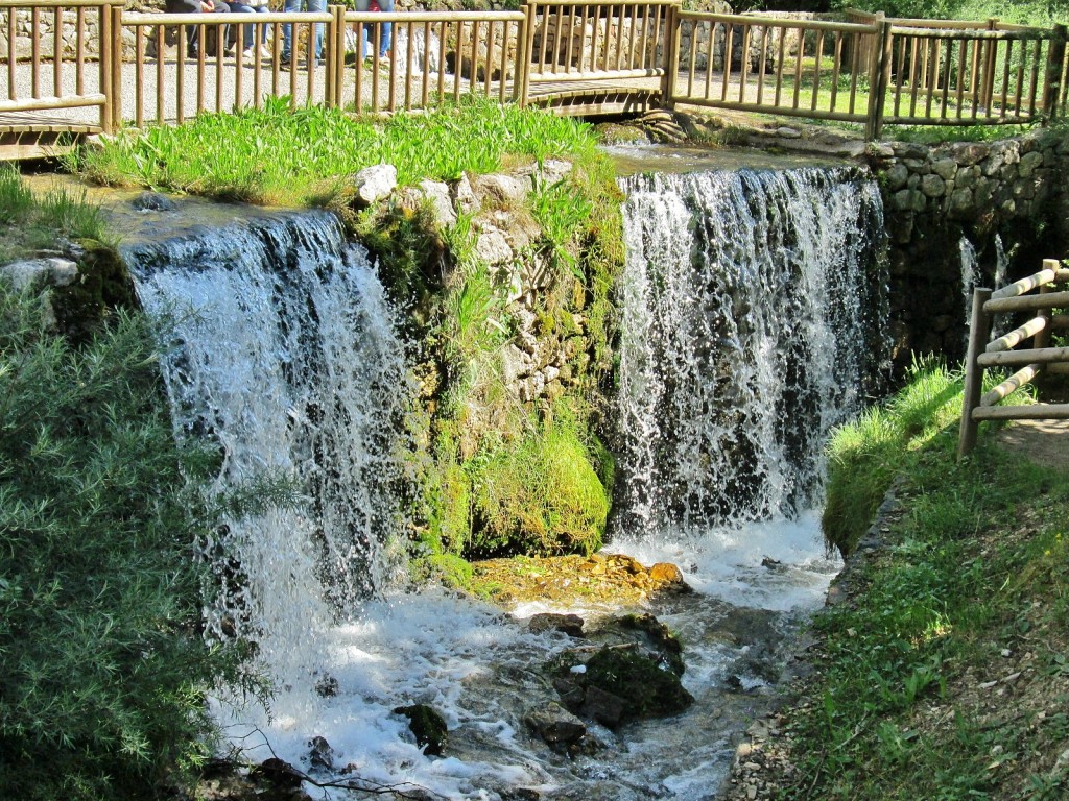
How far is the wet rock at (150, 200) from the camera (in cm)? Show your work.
Endpoints: (131, 201), (176, 205)
Real size ~ 29.7 cm
Apparent size = sqrt((176 - 131)**2 + (205 - 201)**2) = 45 px
Focal length ~ 1330 px
Depth = focal length * real size / apparent size = 1330 * 29.7 / 45 = 877.8 cm
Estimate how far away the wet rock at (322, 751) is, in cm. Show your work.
Endpoints: (321, 736), (321, 771)
Real size ~ 18.7 cm
Apparent size = 771 - 736 = 35 px
Depth = focal length * real size / apparent size = 1330 * 18.7 / 35 = 710.6 cm
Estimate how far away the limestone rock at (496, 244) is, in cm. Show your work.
Endpoints: (475, 249), (512, 249)
Real size ~ 26.8 cm
Apparent size = 512 - 475 = 37 px
Depth = focal length * real size / apparent size = 1330 * 26.8 / 37 = 963.4 cm
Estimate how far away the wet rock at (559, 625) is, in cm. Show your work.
Endpoints: (529, 622), (583, 626)
Real size ~ 35.9 cm
Apparent size = sqrt((583 - 529)**2 + (626 - 622)**2) = 54 px
Depth = focal length * real size / apparent size = 1330 * 35.9 / 54 = 884.2 cm
